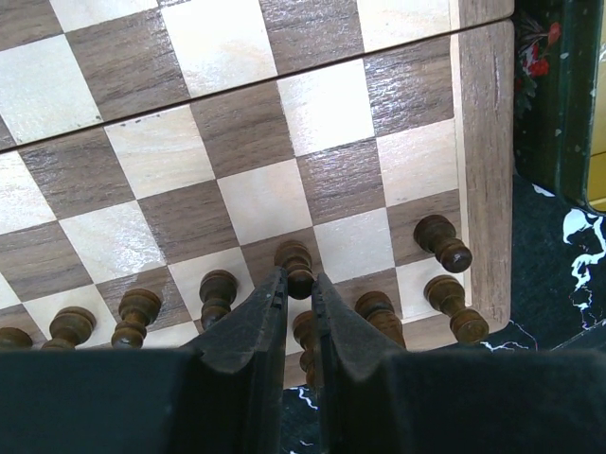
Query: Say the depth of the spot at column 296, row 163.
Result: about 15.3 cm
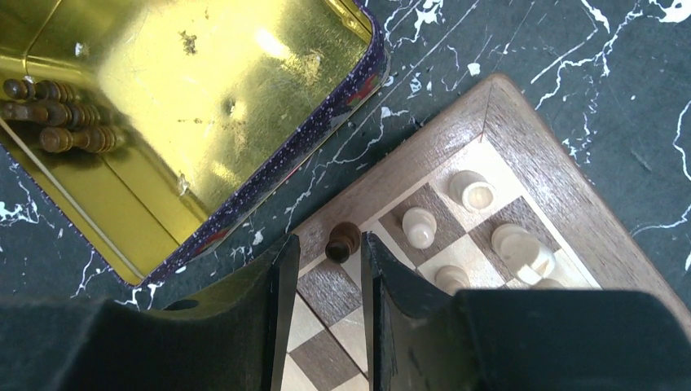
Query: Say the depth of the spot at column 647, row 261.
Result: about 15.5 cm
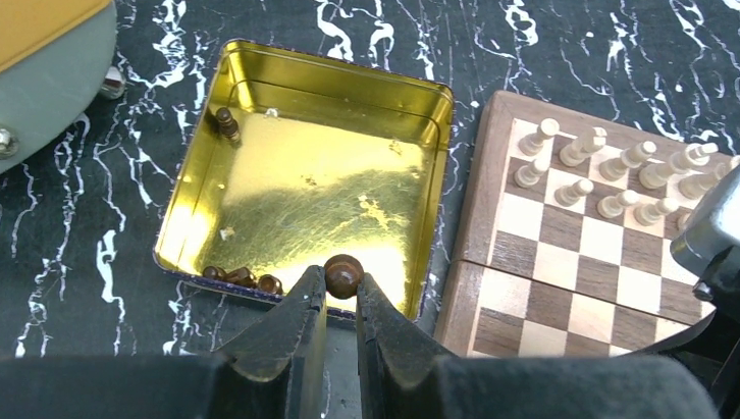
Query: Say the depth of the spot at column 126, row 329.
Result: about 29.1 cm
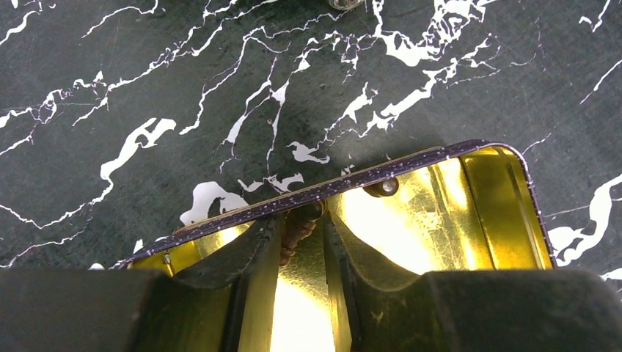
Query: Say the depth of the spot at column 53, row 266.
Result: about 18.0 cm
